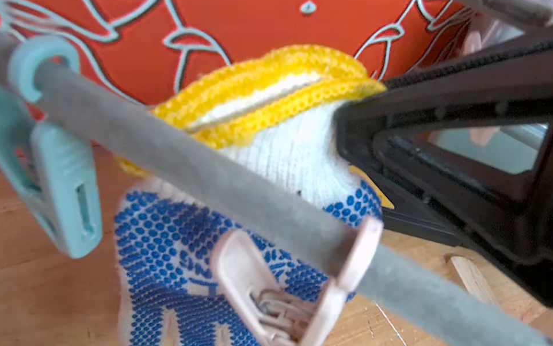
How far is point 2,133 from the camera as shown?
111mm

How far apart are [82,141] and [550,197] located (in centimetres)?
12.0

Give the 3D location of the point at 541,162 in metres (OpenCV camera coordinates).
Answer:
(0.077, -0.003, 0.106)

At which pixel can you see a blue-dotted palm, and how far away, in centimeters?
(172, 261), 13.5 centimeters

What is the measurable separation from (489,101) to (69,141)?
0.102m

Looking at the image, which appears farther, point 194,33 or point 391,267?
point 194,33

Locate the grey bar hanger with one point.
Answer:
(177,149)

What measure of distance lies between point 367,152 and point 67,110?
0.260 ft

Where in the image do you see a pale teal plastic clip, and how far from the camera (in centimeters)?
(46, 176), 10.2 centimeters

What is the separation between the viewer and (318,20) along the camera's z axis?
485 mm

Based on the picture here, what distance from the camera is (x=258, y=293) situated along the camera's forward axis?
10.8cm

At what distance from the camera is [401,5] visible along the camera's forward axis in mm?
520

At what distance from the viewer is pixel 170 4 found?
406mm

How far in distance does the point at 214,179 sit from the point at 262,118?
0.030 metres

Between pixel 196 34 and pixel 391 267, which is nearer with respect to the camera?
pixel 391 267

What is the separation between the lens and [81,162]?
107mm

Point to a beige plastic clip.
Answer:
[285,301]

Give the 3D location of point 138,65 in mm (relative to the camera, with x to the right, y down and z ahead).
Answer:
(-138, -100, 433)

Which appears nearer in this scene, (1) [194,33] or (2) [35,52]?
(2) [35,52]

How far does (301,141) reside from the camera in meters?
0.118

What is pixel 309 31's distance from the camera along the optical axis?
0.490m
